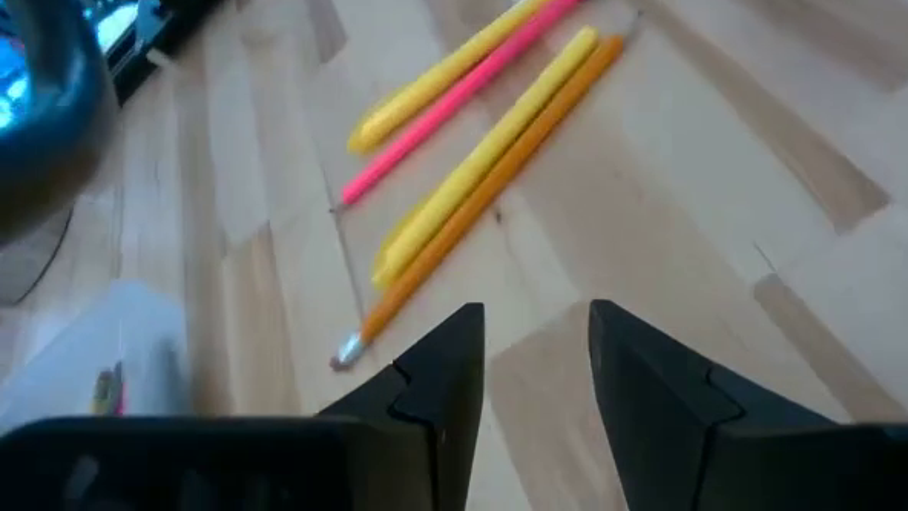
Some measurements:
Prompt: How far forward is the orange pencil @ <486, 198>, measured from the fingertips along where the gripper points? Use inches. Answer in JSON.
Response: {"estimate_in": 3.8}

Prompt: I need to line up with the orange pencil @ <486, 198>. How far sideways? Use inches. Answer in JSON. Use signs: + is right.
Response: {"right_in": -0.5}

